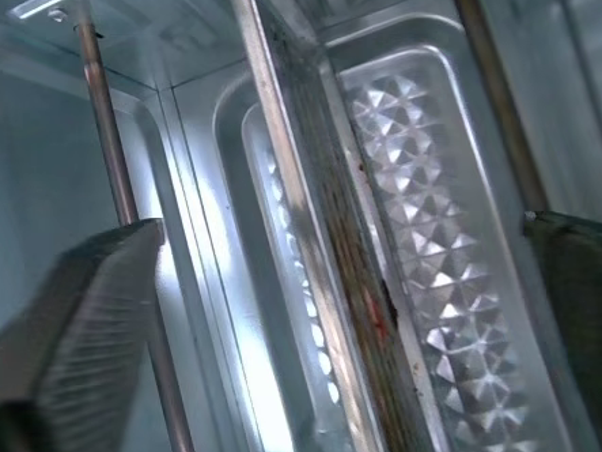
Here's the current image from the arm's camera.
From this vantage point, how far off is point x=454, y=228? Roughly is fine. Approximately 31 centimeters
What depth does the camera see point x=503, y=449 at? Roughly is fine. Approximately 30 centimeters
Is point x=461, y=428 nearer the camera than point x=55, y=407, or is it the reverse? Point x=55, y=407
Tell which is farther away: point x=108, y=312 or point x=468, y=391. Point x=468, y=391
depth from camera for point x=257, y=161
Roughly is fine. Approximately 34 centimeters
